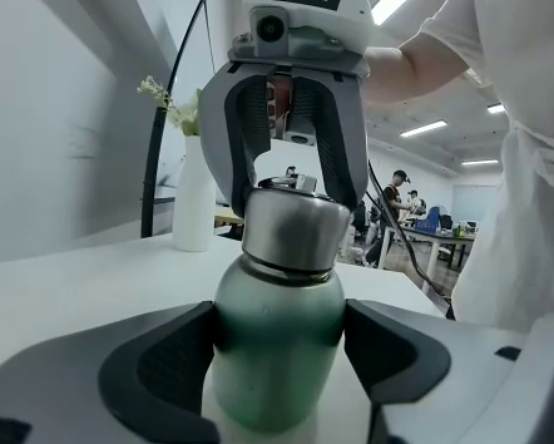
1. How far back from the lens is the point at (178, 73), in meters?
The camera is 0.544 m from the point at (178, 73).
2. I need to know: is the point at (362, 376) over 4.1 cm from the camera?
yes
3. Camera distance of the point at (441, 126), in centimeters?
The point at (441, 126) sits about 312.9 cm away.
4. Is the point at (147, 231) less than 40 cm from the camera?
no
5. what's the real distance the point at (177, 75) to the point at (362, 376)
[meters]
Around 0.878 m, point to point.
